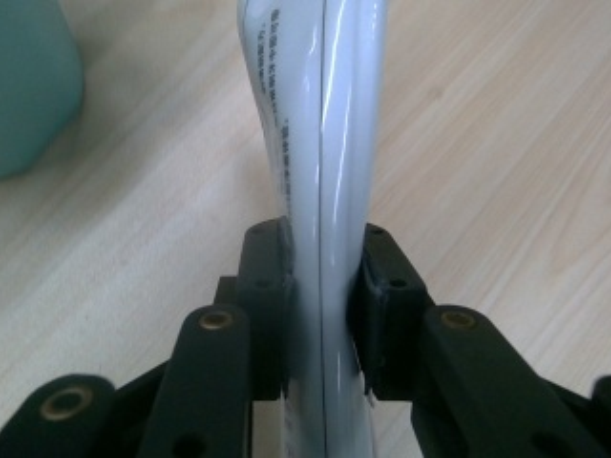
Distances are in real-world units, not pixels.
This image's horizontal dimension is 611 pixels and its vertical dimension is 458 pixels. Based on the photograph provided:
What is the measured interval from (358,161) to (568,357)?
0.142 metres

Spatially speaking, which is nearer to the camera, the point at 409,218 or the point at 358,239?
the point at 358,239

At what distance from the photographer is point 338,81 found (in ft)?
0.251

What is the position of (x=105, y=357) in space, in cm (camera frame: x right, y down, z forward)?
(-6.7, 4.3, 13.3)

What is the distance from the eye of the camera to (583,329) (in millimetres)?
171

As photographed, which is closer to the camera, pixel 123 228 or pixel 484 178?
pixel 123 228

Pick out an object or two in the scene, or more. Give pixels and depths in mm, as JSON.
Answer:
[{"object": "white tube", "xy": [329, 144], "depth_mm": 79}]

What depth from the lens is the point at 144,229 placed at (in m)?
0.142

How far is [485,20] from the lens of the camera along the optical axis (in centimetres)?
18.0

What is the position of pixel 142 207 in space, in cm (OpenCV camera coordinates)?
(-5.8, -0.8, 14.3)

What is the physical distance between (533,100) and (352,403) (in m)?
0.154

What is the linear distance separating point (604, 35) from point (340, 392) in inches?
7.84

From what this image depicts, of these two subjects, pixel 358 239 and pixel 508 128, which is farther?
pixel 508 128

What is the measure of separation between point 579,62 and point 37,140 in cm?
21.8

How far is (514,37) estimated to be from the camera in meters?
0.181

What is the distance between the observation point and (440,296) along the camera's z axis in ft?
0.527

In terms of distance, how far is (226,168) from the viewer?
0.151 m

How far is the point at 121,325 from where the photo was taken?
0.136 meters
